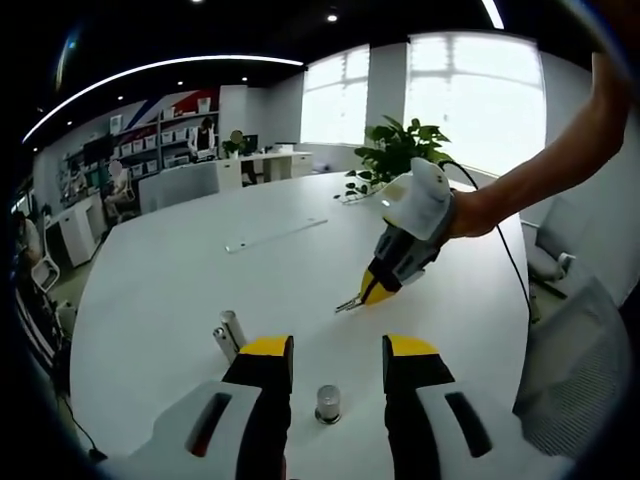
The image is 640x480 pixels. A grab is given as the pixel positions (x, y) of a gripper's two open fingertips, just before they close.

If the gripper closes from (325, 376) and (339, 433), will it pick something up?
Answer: Yes

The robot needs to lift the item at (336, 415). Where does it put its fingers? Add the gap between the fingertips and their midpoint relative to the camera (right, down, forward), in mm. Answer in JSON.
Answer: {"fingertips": [[306, 403], [351, 407]], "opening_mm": 41, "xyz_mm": [-5, 145, 147]}

